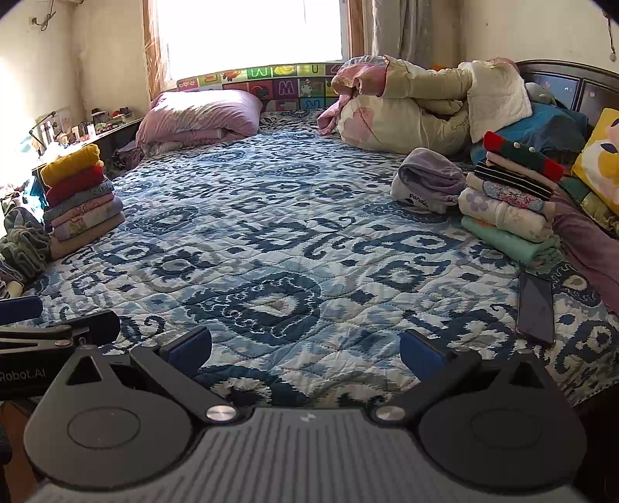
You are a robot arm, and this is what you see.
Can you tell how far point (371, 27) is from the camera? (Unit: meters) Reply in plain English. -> Roughly 1.364 meters.
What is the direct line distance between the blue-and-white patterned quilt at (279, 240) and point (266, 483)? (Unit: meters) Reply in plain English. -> My estimate is 0.526 meters.
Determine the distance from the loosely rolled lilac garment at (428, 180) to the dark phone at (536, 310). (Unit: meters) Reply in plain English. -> Straight line: 0.373 meters.
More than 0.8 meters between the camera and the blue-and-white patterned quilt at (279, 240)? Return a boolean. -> False
